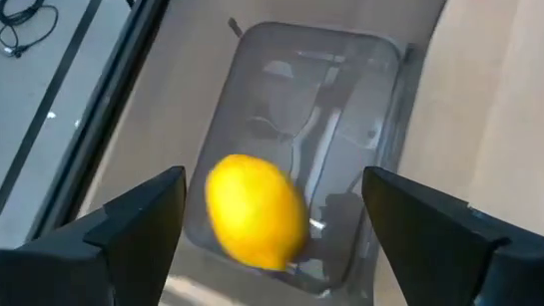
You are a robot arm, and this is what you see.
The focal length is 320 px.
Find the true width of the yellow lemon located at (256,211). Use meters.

I'd estimate 0.059 m.

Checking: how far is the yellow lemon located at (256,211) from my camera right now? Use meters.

Close to 0.152 m.

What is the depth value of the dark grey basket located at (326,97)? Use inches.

About 8.4 in.

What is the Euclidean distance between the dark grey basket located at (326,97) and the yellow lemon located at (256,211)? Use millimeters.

99 mm

